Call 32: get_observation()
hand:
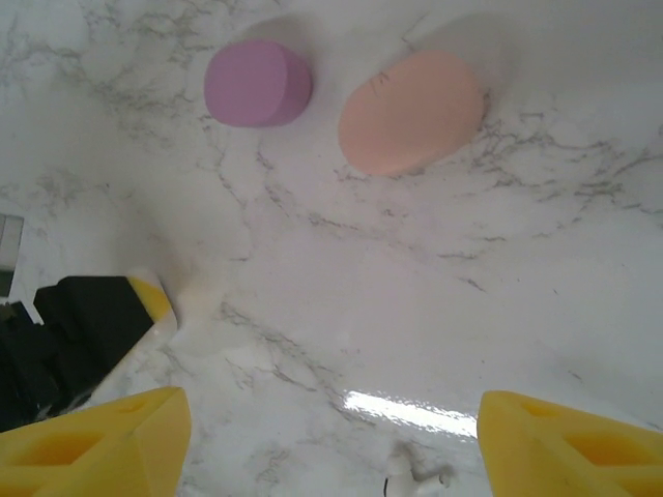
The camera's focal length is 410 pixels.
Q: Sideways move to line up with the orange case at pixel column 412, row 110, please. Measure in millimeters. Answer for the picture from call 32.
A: right by 29 mm
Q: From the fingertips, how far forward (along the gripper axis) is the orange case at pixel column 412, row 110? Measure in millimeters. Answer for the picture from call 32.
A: 95 mm
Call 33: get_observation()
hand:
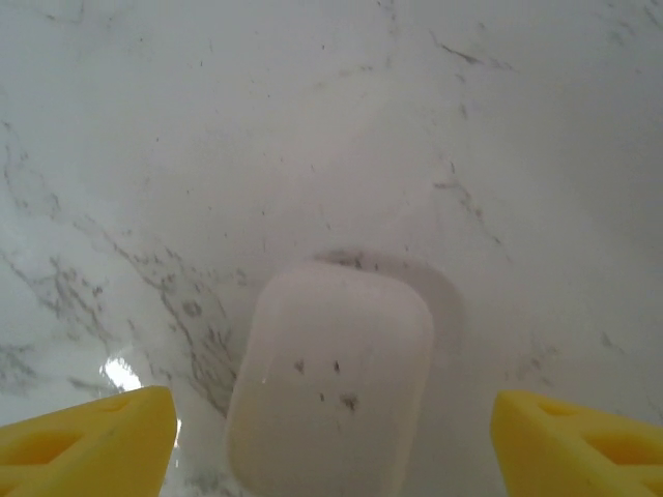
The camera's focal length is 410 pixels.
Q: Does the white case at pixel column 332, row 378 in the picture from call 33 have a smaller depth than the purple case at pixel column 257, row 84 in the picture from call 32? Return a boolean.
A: true
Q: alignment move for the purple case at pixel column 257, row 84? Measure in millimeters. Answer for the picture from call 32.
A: left by 39 mm, then up by 58 mm
